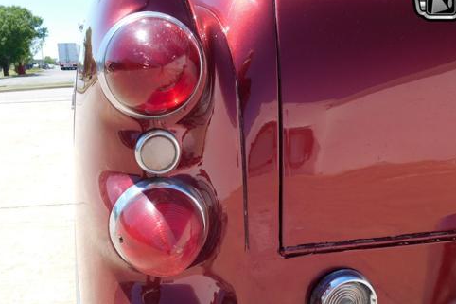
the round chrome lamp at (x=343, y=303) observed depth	911 mm
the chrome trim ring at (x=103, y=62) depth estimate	818 mm
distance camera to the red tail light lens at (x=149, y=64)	800 mm
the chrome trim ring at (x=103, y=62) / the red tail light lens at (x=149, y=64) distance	56 mm
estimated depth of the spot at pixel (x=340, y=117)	868 mm
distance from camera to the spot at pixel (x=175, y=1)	846 mm
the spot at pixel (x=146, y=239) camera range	824 mm
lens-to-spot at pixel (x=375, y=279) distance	922 mm
